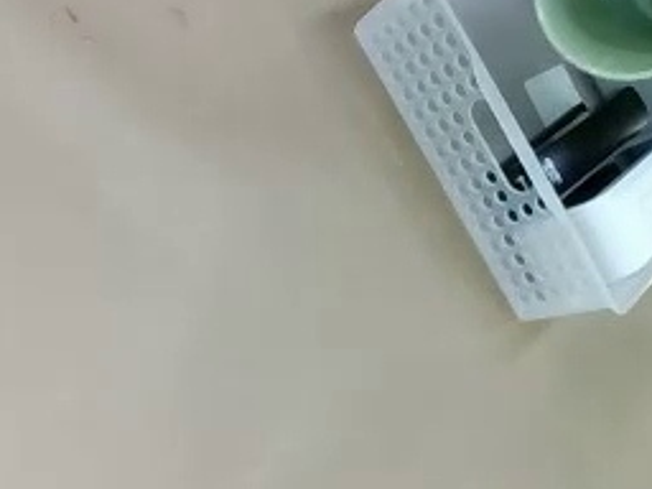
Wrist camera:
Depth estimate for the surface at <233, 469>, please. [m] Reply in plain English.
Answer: The surface at <233, 469> has a depth from the camera of 0.40m.
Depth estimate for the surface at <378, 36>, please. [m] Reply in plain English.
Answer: The surface at <378, 36> has a depth from the camera of 0.49m.
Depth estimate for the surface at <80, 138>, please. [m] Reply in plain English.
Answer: The surface at <80, 138> has a depth from the camera of 0.40m.
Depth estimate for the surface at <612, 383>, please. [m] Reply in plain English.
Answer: The surface at <612, 383> has a depth from the camera of 0.55m.
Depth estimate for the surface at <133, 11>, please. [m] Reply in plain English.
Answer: The surface at <133, 11> has a depth from the camera of 0.43m.
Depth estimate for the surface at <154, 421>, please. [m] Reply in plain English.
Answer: The surface at <154, 421> has a depth from the camera of 0.38m.
